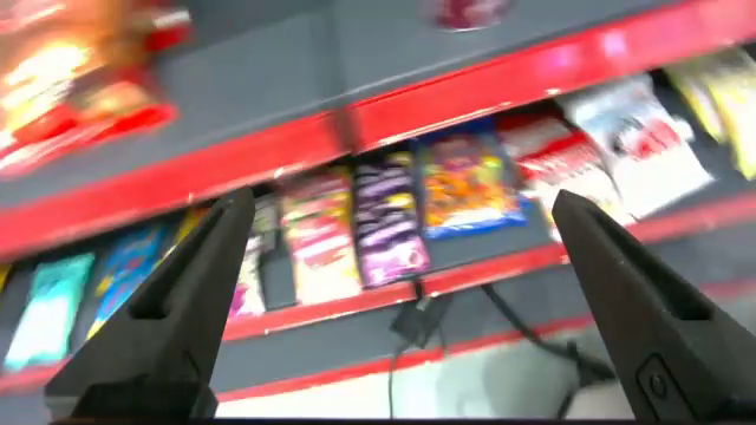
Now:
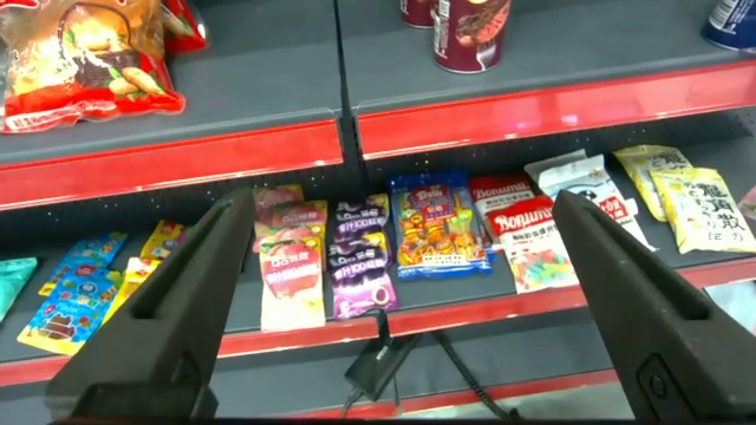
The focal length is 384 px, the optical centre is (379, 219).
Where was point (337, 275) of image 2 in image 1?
[366, 242]
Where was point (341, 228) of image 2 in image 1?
[366, 192]
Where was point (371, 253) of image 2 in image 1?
[399, 215]
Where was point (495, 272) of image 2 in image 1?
[530, 221]
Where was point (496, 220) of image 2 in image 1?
[528, 165]
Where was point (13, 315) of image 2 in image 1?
[85, 307]
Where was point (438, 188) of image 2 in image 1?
[462, 137]
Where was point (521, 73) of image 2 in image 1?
[537, 20]
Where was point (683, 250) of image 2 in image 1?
[747, 175]
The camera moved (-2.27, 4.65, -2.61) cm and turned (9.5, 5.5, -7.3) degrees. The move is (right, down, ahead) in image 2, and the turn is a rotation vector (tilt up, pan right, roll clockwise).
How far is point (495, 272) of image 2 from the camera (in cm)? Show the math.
In image 1: (530, 221)
Lens distortion: small
Corrected for the turn = (530, 221) rotated by (-9.5, -5.5, 7.3) degrees = (486, 301)
Shift in y = 301 − 272 = 29 px
Pixels from centre = 301 − 219 = 82 px
Depth = (focal length × move down − pixels from centre × move ahead) / shift = (384 × 4.65 − 82 × (-2.61)) / 29 = (1785.6 − (-214.02)) / 29 = 1999.62 / 29 = 69.0 cm
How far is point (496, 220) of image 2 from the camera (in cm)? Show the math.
In image 1: (528, 165)
Lens distortion: small
Corrected for the turn = (528, 165) rotated by (-9.5, -5.5, 7.3) degrees = (488, 246)
Shift in y = 246 − 220 = 26 px
Pixels from centre = 246 − 219 = 27 px
Depth = (focal length × move down − pixels from centre × move ahead) / shift = (384 × 4.65 − 27 × (-2.61)) / 26 = (1785.6 − (-70.47)) / 26 = 1856.07 / 26 = 71.4 cm
